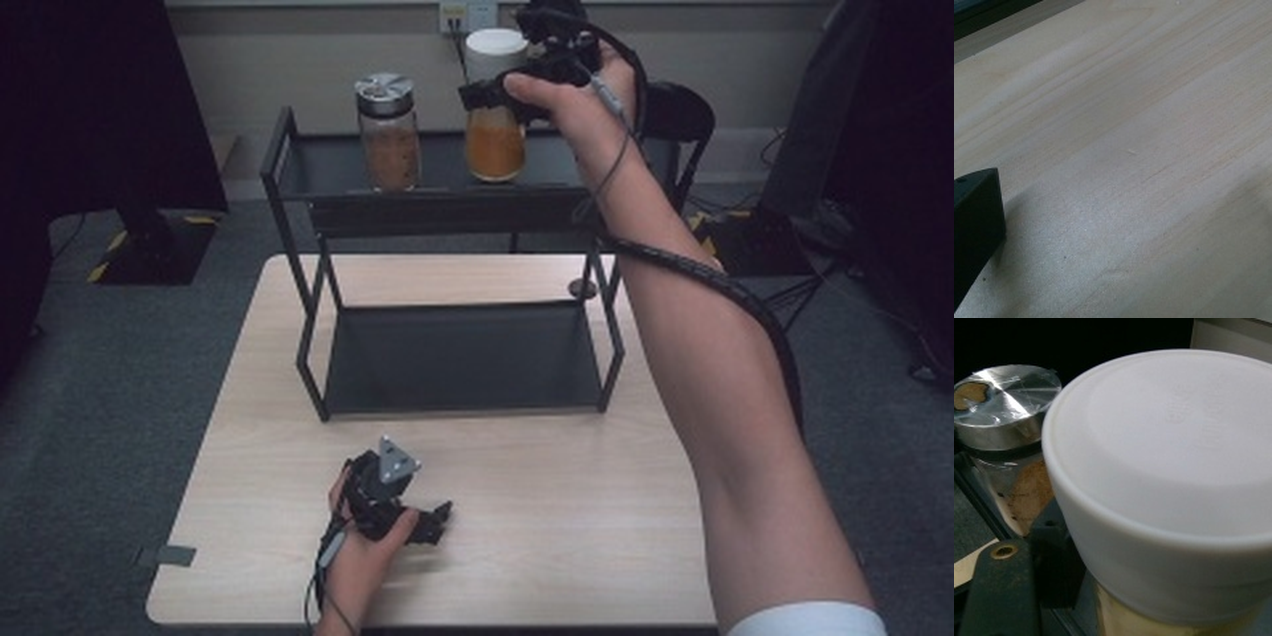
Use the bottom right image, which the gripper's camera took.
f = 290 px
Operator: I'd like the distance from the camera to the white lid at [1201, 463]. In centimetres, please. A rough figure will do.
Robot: Approximately 5 centimetres.
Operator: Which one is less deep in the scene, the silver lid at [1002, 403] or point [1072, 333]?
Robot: The silver lid at [1002, 403].
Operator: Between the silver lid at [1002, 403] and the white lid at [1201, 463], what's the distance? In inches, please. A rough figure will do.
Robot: Approximately 3 inches.
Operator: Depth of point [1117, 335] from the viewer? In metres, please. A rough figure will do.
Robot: Approximately 1.42 metres.
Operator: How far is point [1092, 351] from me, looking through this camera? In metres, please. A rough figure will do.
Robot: Approximately 1.39 metres.
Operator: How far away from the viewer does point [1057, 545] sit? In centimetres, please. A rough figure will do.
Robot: Approximately 7 centimetres.
